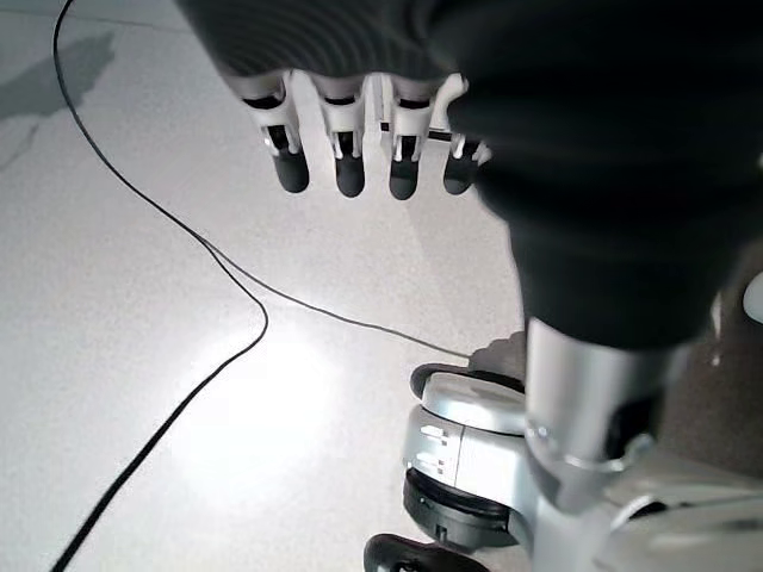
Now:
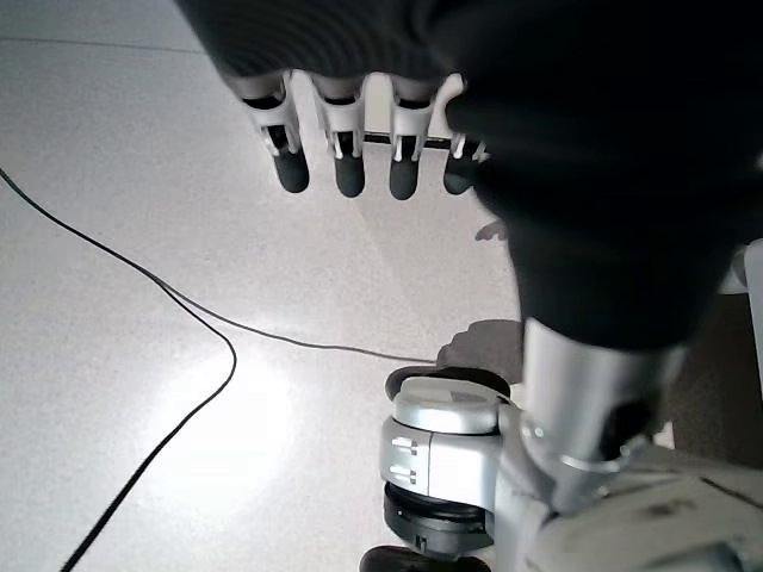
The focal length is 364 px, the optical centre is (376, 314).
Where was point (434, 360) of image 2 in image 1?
[461, 358]
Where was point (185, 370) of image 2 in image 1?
[226, 335]
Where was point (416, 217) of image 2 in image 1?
[461, 216]
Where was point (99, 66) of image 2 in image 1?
[184, 49]
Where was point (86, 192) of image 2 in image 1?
[160, 164]
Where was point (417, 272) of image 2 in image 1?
[456, 269]
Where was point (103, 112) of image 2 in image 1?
[182, 92]
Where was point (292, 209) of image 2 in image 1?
[342, 196]
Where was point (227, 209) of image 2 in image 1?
[281, 191]
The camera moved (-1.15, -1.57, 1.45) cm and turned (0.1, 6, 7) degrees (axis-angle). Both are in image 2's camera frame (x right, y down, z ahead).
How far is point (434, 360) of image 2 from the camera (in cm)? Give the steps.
In image 1: (461, 358)
Lens distortion: small
With the camera's turn undone = (461, 358) rotated by (-0.1, -6, -7) degrees = (426, 350)
Disparity in y = 350 - 360 = -10 px
Pixels from centre = 350 - 314 = 36 px
Depth = (focal length * move down - pixels from centre * move ahead) / disparity = (364 * (-1.57) - 36 * 1.45) / (-10) = (-571.48 - 52.2) / (-10) = -623.68 / (-10) = 62.4 cm
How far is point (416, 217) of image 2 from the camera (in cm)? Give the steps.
In image 1: (461, 216)
Lens distortion: small
With the camera's turn undone = (461, 216) rotated by (-0.1, -6, -7) degrees = (409, 211)
Disparity in x = 409 - 416 = -7 px, too small to triangulate
Estimated depth ≈ 66.9 cm
